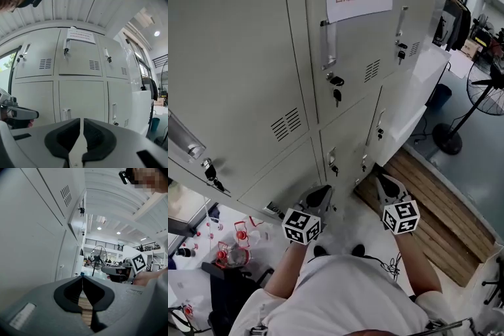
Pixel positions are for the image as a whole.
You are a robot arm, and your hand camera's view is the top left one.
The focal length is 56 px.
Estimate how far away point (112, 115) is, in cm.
33.3
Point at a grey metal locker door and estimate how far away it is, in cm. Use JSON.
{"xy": [81, 98], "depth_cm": 29.6}
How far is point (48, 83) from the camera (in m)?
0.259
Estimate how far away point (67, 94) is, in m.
0.279
